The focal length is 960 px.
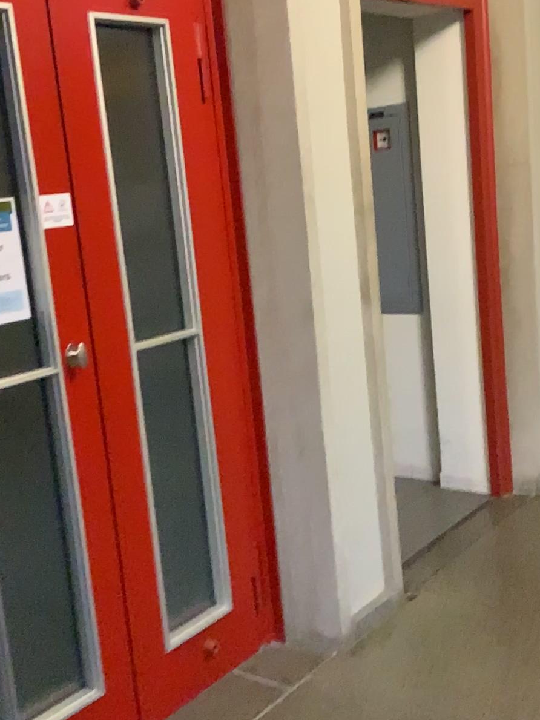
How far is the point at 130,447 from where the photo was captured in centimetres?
254

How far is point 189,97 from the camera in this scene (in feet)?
9.09

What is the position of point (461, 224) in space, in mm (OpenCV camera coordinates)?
(832, -587, 4155)

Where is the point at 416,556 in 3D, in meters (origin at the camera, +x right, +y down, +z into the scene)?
(0.57, 0.76, 3.77)

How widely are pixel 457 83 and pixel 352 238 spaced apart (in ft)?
4.37

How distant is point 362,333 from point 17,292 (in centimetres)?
122

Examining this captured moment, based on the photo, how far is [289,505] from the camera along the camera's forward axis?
9.91ft

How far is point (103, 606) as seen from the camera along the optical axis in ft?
8.39

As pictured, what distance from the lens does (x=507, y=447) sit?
14.3 feet

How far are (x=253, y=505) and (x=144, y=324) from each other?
2.27 ft

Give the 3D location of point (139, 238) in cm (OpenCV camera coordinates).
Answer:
(-42, -39, 309)

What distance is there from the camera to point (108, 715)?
102 inches

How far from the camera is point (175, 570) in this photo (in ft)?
9.63

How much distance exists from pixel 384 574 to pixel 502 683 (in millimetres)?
620

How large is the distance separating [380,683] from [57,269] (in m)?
1.53

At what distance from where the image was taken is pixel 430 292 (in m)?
4.37

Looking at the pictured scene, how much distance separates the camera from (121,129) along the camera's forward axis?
2741 millimetres
